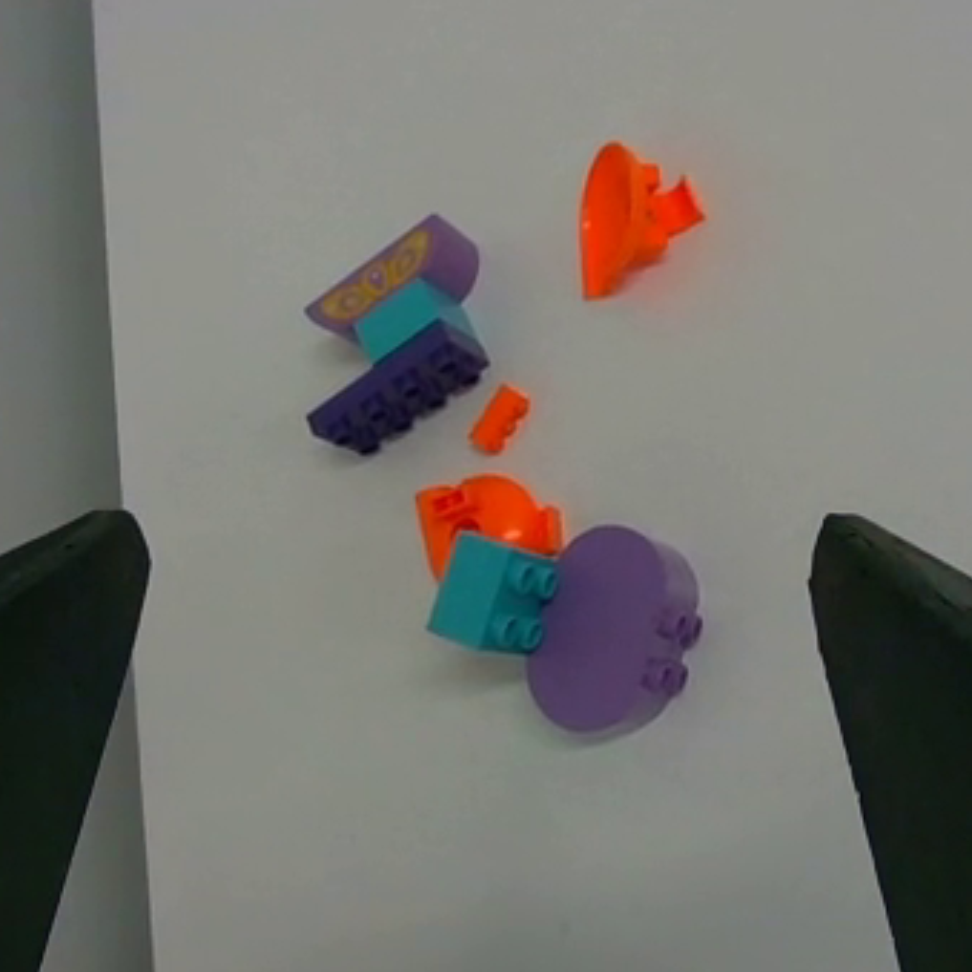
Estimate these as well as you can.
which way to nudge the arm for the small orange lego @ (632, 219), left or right right
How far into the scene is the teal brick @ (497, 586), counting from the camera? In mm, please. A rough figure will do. around 326 mm
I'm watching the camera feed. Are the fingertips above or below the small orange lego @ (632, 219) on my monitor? below
